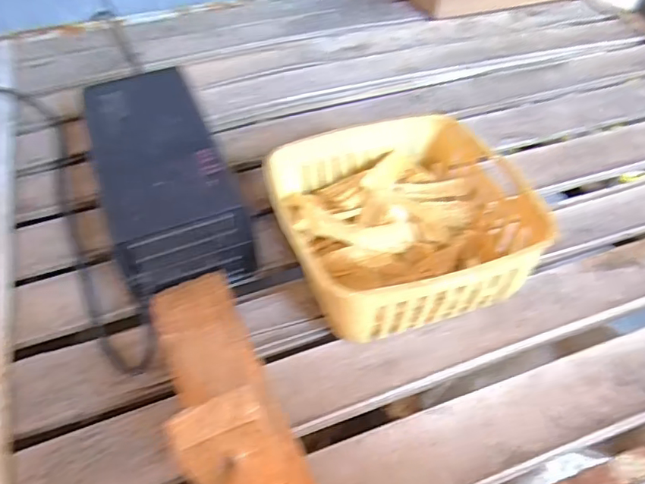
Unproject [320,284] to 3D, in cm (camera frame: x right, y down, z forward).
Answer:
(-0.1, 2.8, 35.9)

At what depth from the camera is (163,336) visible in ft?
1.266

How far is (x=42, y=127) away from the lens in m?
0.591

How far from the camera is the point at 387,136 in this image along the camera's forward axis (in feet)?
1.597

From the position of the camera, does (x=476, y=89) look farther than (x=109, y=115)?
Yes

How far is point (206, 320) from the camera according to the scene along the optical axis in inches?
15.67

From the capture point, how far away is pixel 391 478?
345 millimetres

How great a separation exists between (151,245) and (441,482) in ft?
0.842

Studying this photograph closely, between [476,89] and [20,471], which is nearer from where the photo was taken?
[20,471]

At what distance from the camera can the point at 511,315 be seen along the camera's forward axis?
42.3cm

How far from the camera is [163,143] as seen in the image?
436 millimetres

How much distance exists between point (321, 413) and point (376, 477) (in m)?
0.056

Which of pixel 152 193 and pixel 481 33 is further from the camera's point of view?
pixel 481 33

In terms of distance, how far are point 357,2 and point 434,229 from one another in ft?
1.677

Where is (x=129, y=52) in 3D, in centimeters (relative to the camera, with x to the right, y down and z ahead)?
(-25.1, -24.6, 68.9)

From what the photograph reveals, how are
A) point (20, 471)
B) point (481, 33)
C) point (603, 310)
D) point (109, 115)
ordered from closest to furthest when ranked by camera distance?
point (20, 471), point (603, 310), point (109, 115), point (481, 33)

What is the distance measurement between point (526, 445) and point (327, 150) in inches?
11.09

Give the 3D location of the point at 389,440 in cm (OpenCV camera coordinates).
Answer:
(4.5, 13.3, 35.7)

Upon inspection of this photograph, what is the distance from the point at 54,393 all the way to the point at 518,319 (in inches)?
14.01

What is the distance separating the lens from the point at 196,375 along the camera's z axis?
0.370 meters

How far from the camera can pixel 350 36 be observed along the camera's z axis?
0.722m

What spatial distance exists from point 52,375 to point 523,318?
0.363 meters

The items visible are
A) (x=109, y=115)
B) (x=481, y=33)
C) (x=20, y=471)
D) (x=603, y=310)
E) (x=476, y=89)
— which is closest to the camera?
(x=20, y=471)
